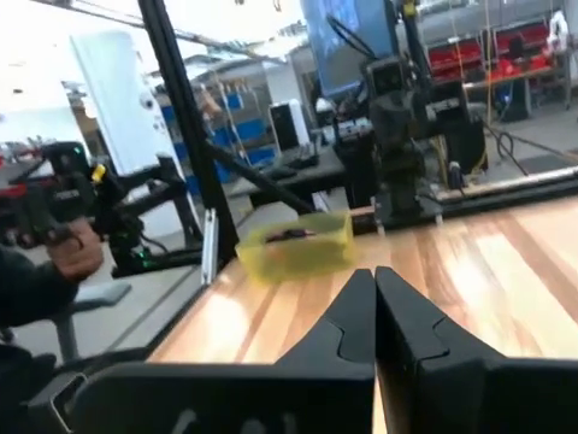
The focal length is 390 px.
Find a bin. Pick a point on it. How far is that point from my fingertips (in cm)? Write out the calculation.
Where the fingertips would meet: pixel (368, 284), depth ≈ 10.9 cm
Bin: pixel (294, 251), depth ≈ 60.8 cm
Ahead = object depth - fingertip depth = 60.8 - 10.9 = 49.9 cm
Right of the fingertips ≈ -6.7 cm
Down from the fingertips ≈ 3.3 cm
Straight-line distance = √(ahead² + right² + down²) = √(49.9² + (-6.7)² + 3.3²) = 50.5 cm
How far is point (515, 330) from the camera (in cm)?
38.4
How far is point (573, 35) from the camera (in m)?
4.412
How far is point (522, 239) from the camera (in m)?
0.566
